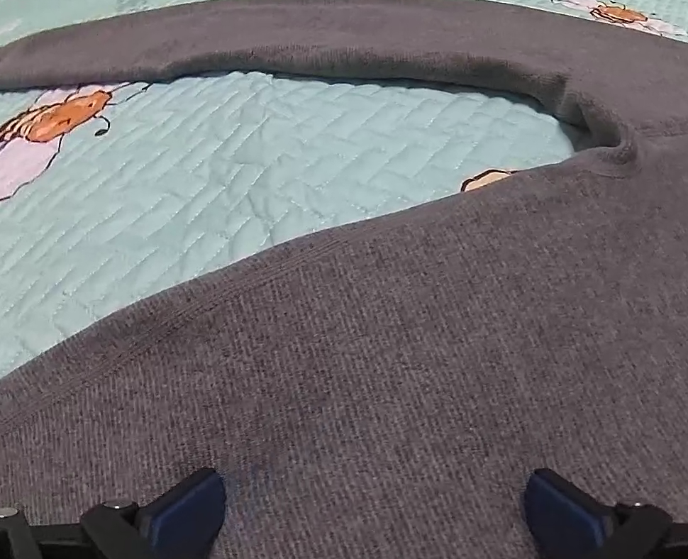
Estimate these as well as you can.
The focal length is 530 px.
Q: how far is the spot at (413, 293) from the spot at (242, 487) in real life
Roughly is fine.
A: About 83 millimetres apart.
Q: how far is the spot at (195, 146) from the spot at (349, 67) in real life
Roughly is fine.
A: About 107 millimetres apart.
Q: how far is the spot at (269, 269) from the spot at (196, 297) in real life
Roughly is fine.
A: About 26 millimetres apart.
Q: does the spot at (349, 67) sit closer to the lens than the spot at (269, 269) does
A: Nope.
Q: How far does the spot at (189, 384) lie from the point of view of this shot? Roughly is fine.
A: Approximately 153 millimetres.
